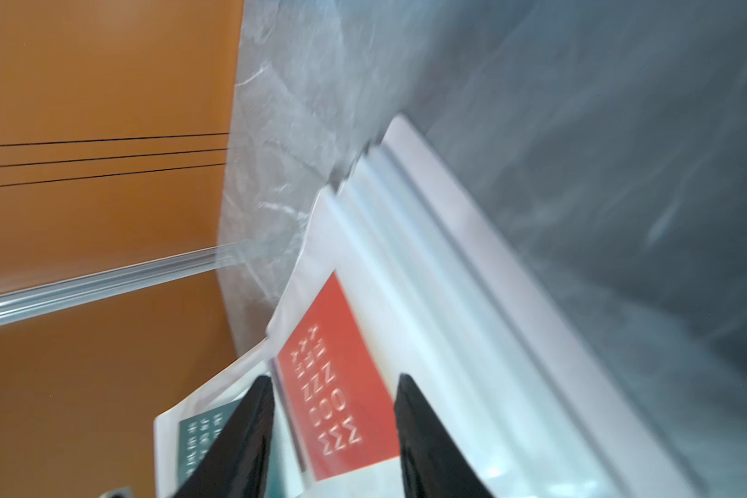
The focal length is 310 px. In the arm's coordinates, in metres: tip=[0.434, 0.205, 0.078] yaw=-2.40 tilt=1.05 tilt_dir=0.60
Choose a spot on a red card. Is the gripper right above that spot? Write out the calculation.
Red card: at (338, 395)
Where the gripper would land: (473, 321)
Offset right in the image ≈ -0.071 m
Offset up in the image ≈ -0.095 m
Image right, in the arm's axes = (cos(yaw), sin(yaw)) = (cos(-2.40), sin(-2.40)) = (-0.737, -0.675)
Image up, in the arm's axes = (-sin(yaw), cos(yaw)) = (0.675, -0.737)
Move = offset right * image right + offset up * image up = -0.071 * (-0.737, -0.675) + (-0.095) * (0.675, -0.737) = (-0.012, 0.118) m
Goal = tip + move = (0.434, 0.205) + (-0.012, 0.118) = (0.422, 0.323) m
Distance to move = sqrt((-0.012)^2 + 0.118^2) = 0.119 m
Lined up (within 0.02 m)? 0.119 >= 0.02, so no
